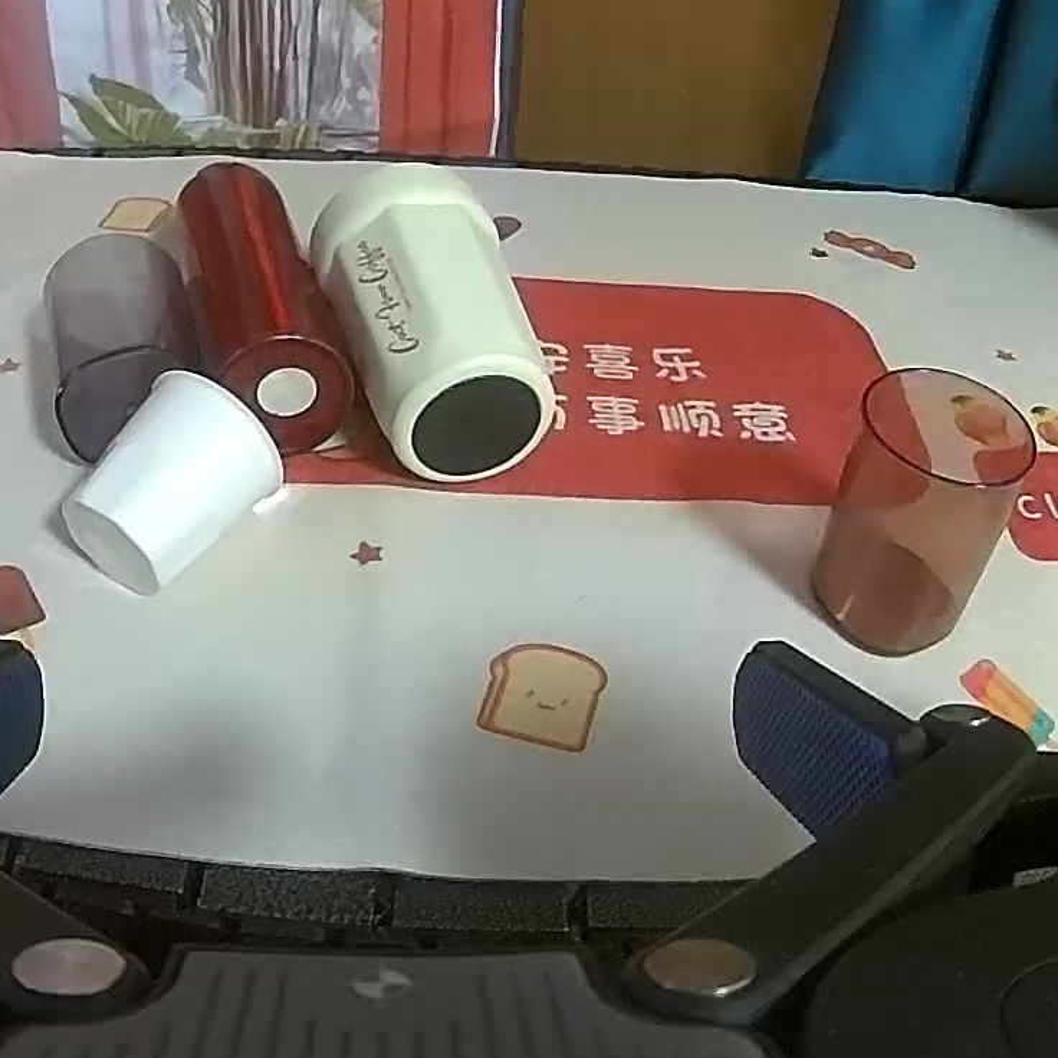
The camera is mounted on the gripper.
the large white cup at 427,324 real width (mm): 74
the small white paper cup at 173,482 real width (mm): 54
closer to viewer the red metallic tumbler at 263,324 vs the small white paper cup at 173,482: small white paper cup
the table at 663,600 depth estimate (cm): 40.2
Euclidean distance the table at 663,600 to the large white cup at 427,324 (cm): 14.3
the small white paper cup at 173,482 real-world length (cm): 8.4
